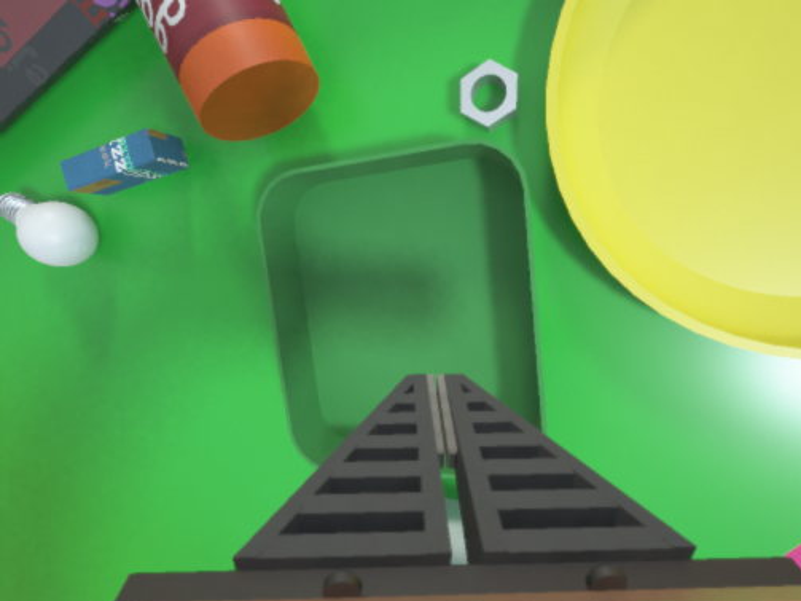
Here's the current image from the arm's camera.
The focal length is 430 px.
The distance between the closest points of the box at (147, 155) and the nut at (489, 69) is 12.6 centimetres.
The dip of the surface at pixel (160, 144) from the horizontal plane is 89°.
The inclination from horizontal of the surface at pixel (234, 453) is 0°.
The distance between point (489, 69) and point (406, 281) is 8.3 centimetres.
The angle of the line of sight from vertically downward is 18°.
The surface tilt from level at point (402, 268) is 0°.
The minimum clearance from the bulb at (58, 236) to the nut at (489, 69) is 17.9 centimetres.
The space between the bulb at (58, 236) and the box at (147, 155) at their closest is 0.9 centimetres.
